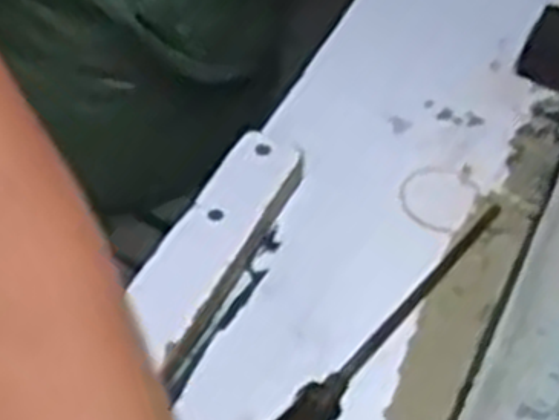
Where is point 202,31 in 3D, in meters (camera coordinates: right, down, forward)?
(-0.093, -0.218, 1.484)

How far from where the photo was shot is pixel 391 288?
0.597 meters

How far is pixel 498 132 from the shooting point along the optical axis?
0.711 meters

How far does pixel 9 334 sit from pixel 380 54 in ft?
1.483

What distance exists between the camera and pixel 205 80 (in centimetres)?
139.5

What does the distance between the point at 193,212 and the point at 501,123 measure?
0.706 ft

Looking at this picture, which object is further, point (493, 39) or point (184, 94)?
point (184, 94)

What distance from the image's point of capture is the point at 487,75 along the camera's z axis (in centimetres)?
75.6

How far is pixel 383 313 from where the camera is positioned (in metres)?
0.585

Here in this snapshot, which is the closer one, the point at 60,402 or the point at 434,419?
the point at 60,402

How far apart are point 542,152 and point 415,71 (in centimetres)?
9.4

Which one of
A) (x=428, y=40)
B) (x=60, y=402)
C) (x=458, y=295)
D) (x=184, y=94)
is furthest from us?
(x=184, y=94)

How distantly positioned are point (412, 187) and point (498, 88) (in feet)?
0.389

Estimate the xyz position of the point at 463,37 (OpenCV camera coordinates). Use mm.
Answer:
(118, -111, 771)

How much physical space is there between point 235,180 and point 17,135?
270mm

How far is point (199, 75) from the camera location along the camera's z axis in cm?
141.8

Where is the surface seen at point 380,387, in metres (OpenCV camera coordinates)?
(0.047, 0.083, 0.559)

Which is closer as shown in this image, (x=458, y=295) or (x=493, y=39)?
(x=458, y=295)

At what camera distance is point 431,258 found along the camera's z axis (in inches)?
24.37

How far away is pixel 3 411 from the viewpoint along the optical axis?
337 millimetres

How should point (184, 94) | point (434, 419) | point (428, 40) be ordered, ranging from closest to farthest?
point (434, 419) < point (428, 40) < point (184, 94)

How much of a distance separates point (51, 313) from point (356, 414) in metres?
0.237

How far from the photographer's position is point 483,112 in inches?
28.53
